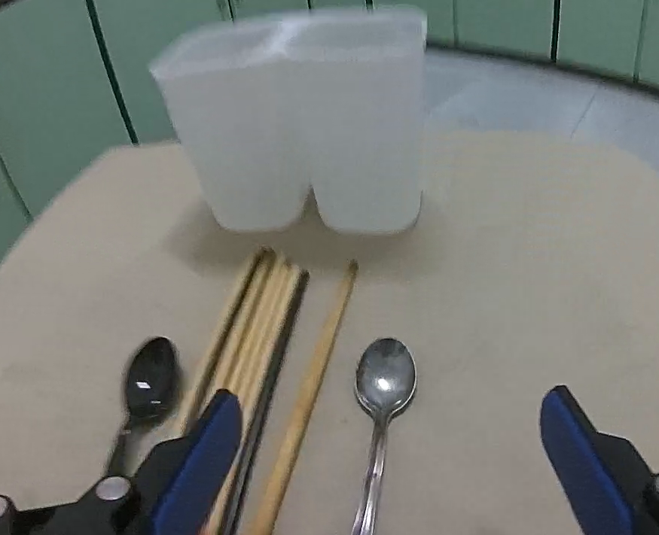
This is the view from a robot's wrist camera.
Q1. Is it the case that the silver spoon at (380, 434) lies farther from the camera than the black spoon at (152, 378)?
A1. no

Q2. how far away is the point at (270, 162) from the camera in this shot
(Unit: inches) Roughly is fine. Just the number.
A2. 10

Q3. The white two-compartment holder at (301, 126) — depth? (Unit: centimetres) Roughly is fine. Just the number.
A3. 24

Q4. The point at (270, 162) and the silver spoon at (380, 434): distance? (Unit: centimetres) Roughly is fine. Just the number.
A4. 16

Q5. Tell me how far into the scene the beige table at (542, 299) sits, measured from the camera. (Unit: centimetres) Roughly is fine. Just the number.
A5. 23

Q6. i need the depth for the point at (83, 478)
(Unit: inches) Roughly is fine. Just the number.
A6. 8

